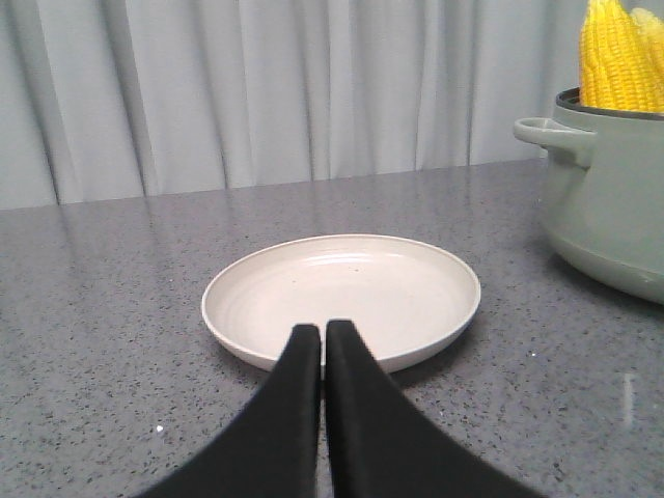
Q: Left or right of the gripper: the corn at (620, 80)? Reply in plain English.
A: Right.
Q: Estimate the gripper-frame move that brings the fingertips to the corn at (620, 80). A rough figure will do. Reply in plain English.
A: The hand-frame displacement from the fingertips to the corn at (620, 80) is 22 centimeters to the right, 3 centimeters up and 29 centimeters forward.
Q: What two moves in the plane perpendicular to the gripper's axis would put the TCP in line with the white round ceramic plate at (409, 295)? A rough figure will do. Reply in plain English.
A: Go 7 centimeters to the right and 12 centimeters down.
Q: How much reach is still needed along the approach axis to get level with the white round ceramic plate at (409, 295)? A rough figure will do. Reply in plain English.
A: 25 centimeters more.
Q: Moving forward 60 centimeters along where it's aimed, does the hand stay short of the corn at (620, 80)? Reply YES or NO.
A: NO
